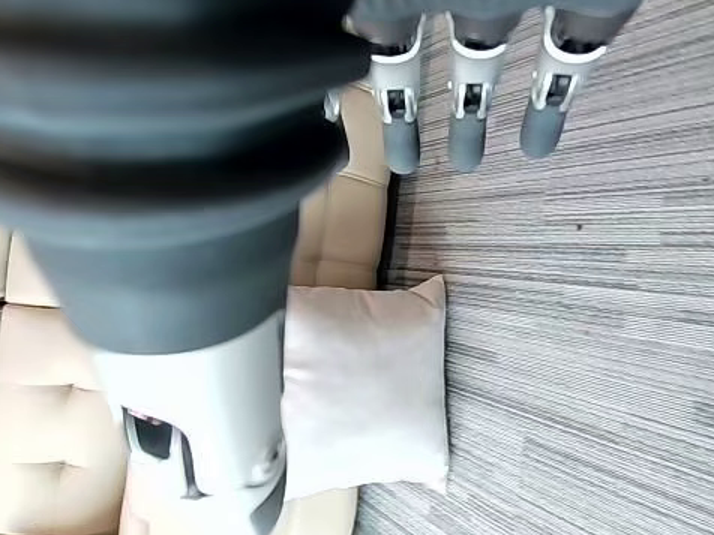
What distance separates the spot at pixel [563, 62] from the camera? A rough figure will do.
0.13 m
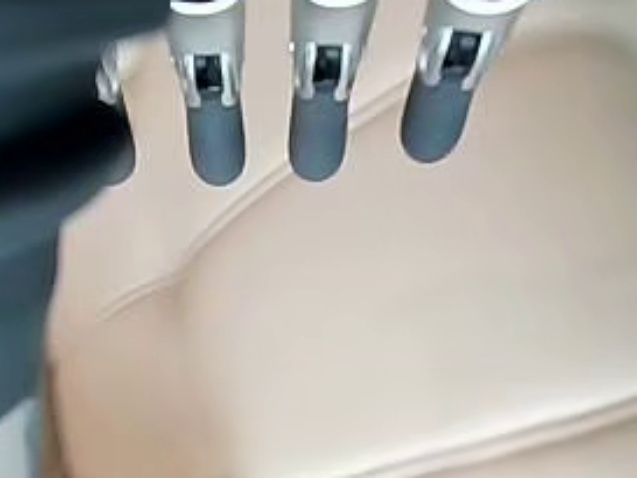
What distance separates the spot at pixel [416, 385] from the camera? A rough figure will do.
0.45 m
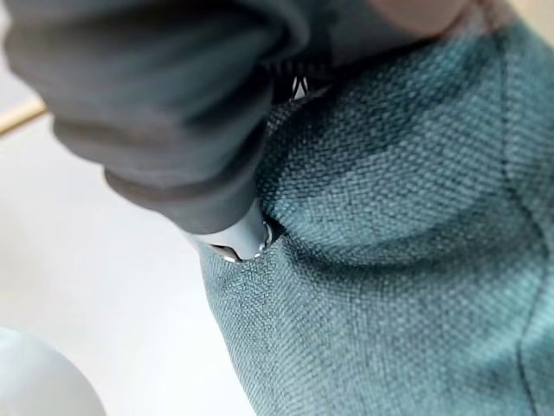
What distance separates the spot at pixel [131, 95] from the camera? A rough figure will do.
0.04 m
